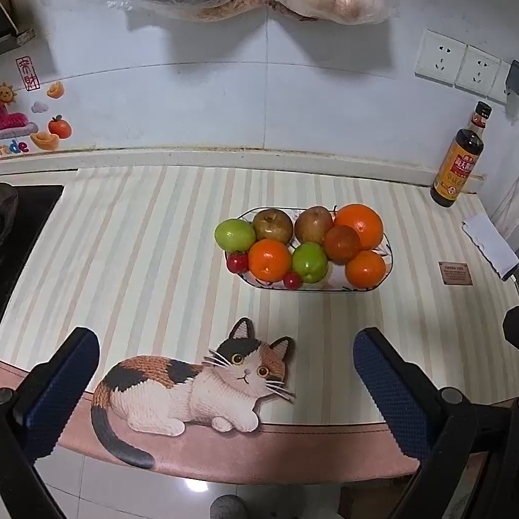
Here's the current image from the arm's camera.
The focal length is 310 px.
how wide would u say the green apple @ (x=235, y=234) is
61 mm
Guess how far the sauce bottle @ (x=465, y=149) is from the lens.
444 mm
